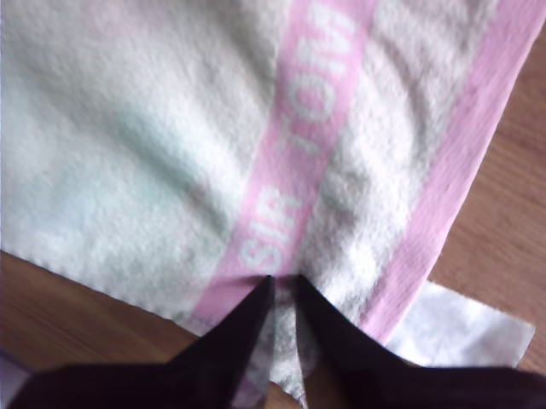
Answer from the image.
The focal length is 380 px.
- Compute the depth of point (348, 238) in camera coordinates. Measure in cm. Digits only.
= 12.6
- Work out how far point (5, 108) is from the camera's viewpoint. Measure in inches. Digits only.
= 5.5
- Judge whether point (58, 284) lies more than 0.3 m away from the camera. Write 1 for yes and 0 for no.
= 0
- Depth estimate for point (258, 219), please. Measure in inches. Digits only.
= 5.2
